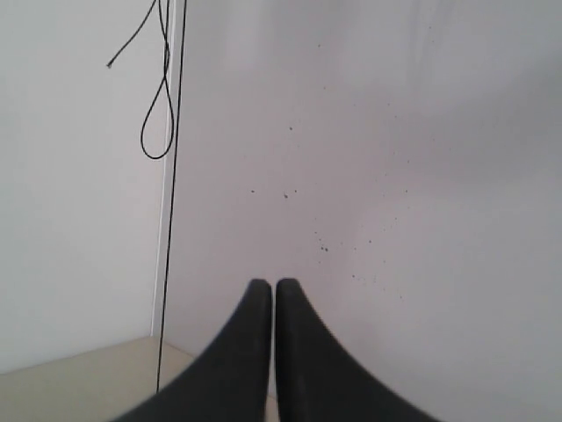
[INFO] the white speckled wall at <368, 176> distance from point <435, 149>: 0.120m
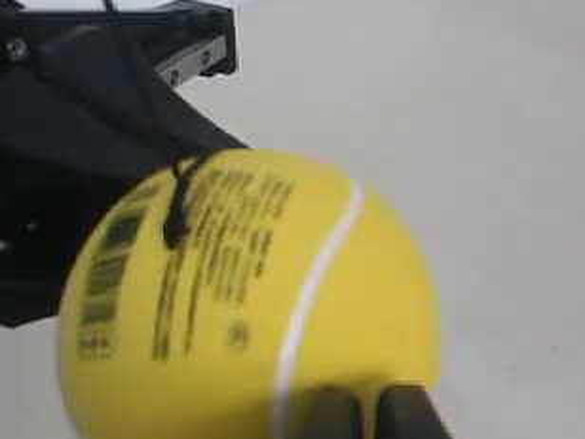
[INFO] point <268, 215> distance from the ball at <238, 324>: 0.016m
